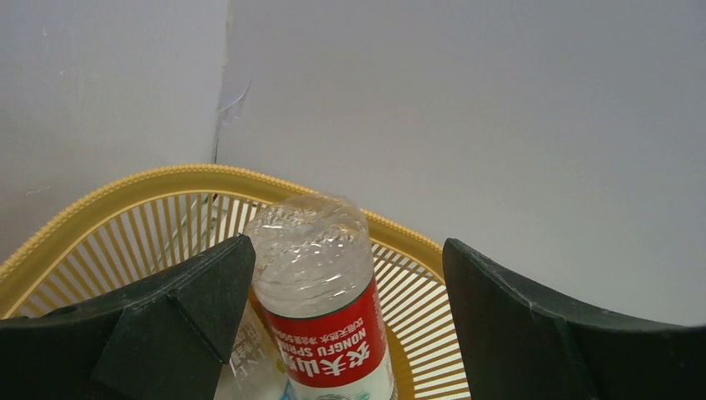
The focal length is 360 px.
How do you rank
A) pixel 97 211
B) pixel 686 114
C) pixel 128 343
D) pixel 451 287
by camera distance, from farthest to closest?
pixel 686 114 > pixel 97 211 > pixel 451 287 > pixel 128 343

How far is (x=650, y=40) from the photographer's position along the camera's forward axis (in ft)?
0.989

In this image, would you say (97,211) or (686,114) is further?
(686,114)

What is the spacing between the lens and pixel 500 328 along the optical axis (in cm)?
8.7

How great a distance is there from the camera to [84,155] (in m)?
0.298

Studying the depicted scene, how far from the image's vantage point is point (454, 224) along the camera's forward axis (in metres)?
0.537

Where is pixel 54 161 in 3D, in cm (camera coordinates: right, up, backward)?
(-23.3, 3.3, -27.4)

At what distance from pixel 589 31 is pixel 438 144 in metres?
0.182

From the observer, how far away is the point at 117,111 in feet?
0.998

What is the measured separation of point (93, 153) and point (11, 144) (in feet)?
0.223

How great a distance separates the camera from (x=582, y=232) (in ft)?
1.600

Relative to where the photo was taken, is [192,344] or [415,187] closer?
[192,344]

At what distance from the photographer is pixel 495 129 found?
15.85 inches

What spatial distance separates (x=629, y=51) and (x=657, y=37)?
0.063 feet

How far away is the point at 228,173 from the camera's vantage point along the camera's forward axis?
208 millimetres

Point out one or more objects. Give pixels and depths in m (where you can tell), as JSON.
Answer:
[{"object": "bin", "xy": [83, 208], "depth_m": 0.169}, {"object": "clear red-labelled bottle", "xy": [320, 308]}]

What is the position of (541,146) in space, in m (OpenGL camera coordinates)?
(0.207, 0.065, -0.406)

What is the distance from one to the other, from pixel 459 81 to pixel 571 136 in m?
0.140
